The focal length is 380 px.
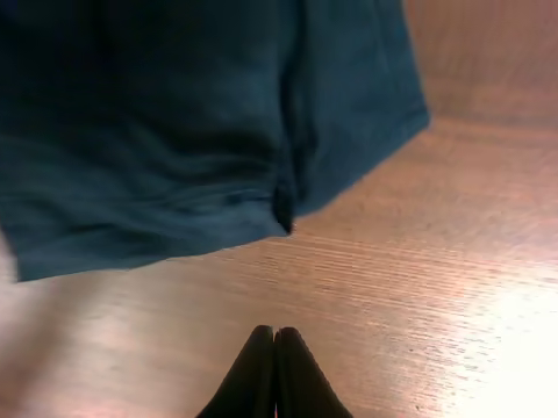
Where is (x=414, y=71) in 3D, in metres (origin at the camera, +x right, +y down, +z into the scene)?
(0.070, -0.071, 0.194)

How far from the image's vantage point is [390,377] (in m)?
0.242

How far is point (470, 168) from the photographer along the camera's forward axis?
206mm

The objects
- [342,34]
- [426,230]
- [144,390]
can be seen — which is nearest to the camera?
[342,34]

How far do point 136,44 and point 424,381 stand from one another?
0.270 m

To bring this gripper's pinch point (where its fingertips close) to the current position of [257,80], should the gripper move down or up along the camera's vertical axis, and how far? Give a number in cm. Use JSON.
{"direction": "up", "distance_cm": 10.3}

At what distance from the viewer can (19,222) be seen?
249 mm

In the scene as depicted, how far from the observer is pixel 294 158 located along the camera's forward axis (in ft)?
0.688

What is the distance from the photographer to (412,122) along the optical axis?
197 millimetres

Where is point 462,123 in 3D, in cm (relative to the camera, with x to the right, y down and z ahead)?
(9.8, -4.6, 20.2)

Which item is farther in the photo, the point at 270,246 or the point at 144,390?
the point at 144,390

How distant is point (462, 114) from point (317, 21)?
9.0 cm

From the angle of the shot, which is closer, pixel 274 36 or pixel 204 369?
pixel 274 36

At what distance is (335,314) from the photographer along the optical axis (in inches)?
9.48

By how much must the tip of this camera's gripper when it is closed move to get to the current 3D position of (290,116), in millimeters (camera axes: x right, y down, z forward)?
(7, -85, 110)

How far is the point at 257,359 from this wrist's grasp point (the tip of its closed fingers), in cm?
2.3

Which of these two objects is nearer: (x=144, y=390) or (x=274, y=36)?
(x=274, y=36)

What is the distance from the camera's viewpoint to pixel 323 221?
23.0 cm

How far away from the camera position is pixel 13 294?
299 millimetres

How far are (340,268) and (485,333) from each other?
3.65 inches

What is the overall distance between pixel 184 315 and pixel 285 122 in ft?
0.504

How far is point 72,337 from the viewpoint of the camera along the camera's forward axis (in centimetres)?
29.4

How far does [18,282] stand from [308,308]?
233mm

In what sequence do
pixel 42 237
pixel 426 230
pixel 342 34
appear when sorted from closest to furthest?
1. pixel 342 34
2. pixel 426 230
3. pixel 42 237

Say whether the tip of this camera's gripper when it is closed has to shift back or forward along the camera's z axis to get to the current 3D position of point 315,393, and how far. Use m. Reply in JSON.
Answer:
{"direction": "back", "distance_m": 0.035}

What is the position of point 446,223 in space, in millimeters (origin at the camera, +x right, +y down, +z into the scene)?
(95, 8, 214)

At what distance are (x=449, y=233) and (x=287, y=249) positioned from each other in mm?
95
